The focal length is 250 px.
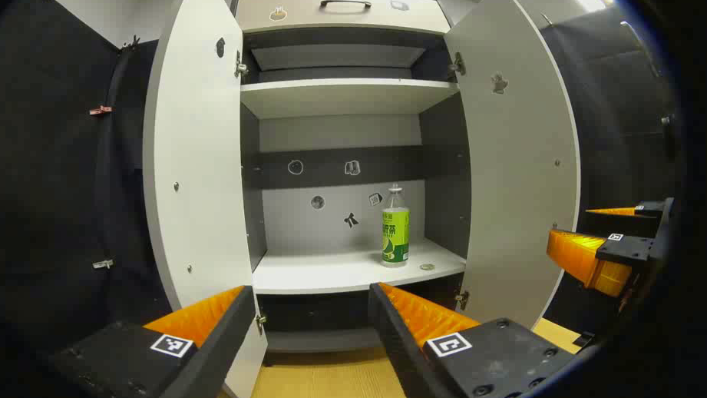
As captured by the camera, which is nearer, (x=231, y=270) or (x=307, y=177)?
(x=231, y=270)

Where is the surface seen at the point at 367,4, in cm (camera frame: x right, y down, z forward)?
(5.8, -48.5, 38.7)

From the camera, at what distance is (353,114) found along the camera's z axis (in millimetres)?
679

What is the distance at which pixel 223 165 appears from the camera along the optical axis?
32.7 centimetres

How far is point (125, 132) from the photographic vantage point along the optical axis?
0.64 metres

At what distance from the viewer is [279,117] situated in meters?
0.64

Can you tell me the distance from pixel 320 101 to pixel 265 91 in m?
0.14

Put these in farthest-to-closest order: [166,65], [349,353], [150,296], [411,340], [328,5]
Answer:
[150,296]
[349,353]
[328,5]
[166,65]
[411,340]

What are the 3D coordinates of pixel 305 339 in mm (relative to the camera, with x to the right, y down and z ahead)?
(-98, 400, 512)

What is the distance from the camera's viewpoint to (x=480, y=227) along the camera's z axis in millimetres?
466

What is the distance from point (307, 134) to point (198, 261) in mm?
526

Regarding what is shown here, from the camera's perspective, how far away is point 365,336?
52.8cm

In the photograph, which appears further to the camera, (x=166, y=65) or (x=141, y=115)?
(x=141, y=115)

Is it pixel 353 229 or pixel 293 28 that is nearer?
pixel 293 28

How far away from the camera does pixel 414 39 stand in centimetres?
47.0

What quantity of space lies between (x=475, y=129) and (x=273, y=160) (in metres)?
0.53

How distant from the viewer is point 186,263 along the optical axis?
0.20 metres

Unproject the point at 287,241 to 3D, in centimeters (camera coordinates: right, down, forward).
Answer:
(-18.7, 14.4, 68.6)

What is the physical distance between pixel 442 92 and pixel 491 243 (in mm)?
385

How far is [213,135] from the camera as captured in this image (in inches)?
11.21

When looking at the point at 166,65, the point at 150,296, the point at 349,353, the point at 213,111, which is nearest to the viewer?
the point at 166,65

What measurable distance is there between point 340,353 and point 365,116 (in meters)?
0.79

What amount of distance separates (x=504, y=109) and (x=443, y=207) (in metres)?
0.35
